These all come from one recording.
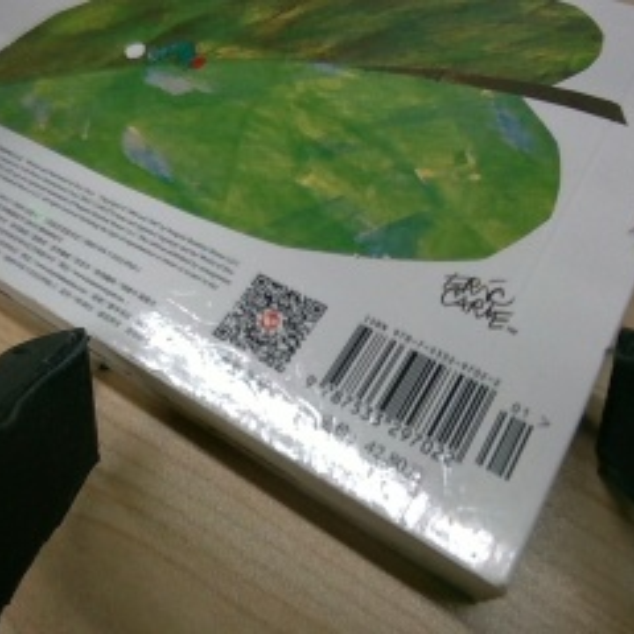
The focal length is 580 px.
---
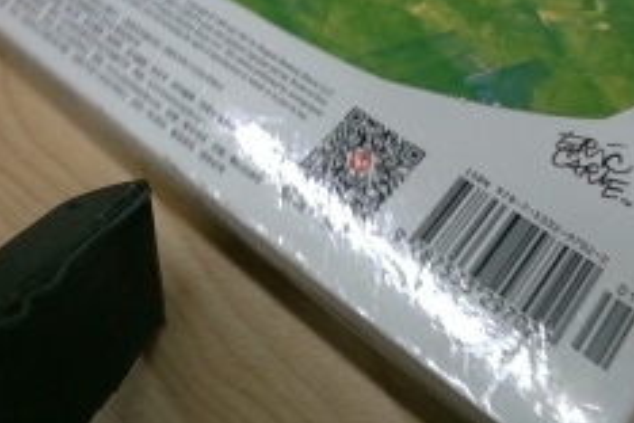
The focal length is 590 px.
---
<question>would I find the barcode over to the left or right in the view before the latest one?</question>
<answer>right</answer>
